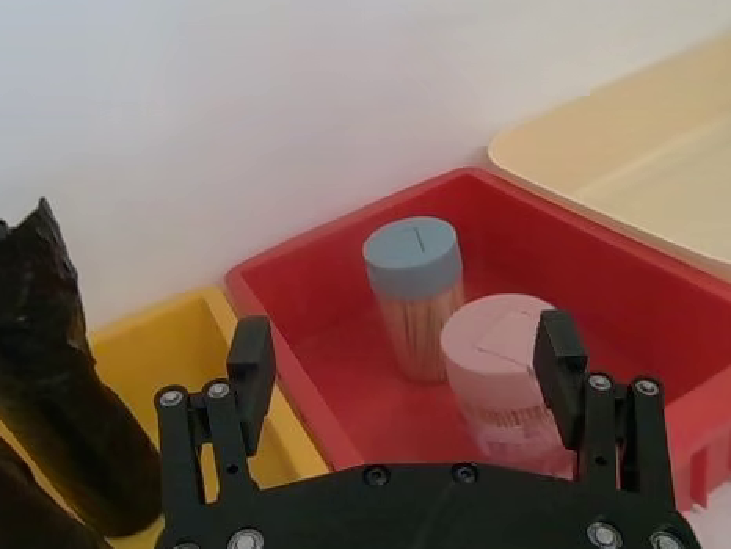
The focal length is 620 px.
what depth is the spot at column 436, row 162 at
The depth is 44.1 centimetres.

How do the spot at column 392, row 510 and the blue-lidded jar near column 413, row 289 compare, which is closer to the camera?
The spot at column 392, row 510 is closer to the camera.

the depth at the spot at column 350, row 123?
39.9 centimetres.

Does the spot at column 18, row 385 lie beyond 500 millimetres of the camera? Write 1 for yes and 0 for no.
0

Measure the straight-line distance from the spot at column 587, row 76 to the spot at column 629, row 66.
4.7 centimetres or so.

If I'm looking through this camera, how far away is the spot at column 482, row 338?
The camera is 24.6 centimetres from the spot at column 482, row 338.

